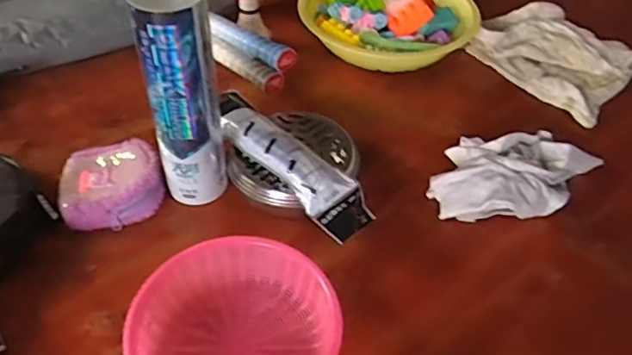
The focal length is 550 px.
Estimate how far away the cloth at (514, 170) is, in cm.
60.1
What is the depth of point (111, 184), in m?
0.565
